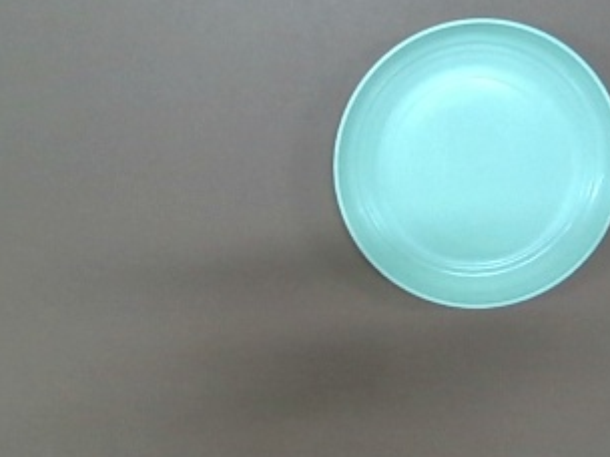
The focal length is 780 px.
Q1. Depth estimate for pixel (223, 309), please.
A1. 57.9 cm

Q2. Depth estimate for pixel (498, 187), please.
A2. 53.9 cm

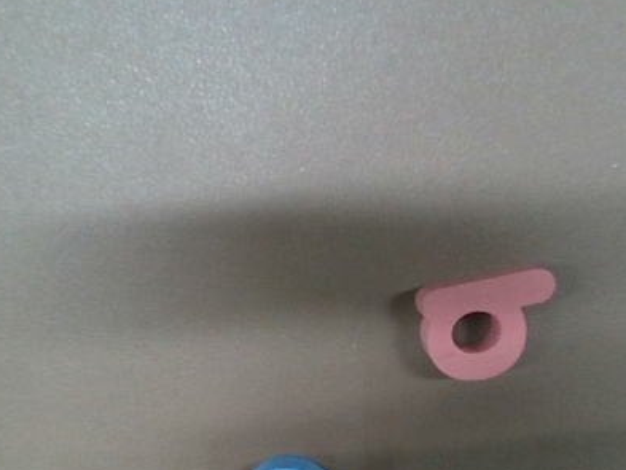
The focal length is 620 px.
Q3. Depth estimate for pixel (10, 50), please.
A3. 14.4 cm

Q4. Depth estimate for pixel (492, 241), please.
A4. 15.3 cm

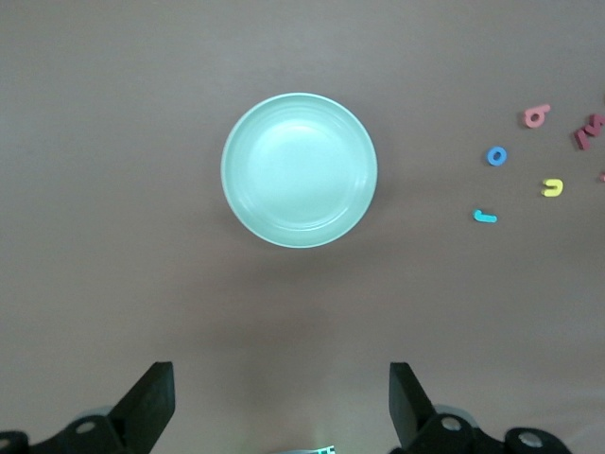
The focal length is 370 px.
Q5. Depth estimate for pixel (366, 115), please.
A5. 47.5 cm

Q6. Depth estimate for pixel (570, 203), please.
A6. 51.4 cm

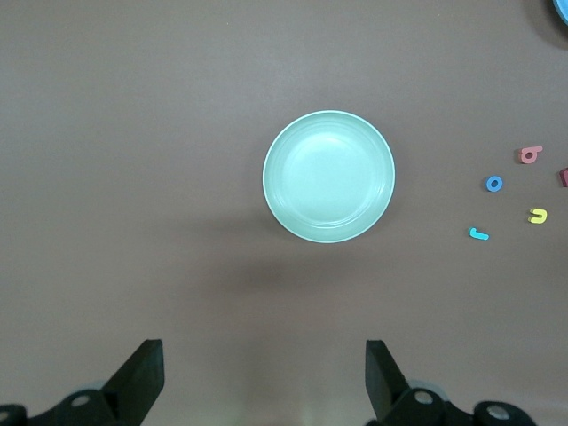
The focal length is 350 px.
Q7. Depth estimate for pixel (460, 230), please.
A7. 56.0 cm

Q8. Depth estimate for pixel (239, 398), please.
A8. 62.5 cm

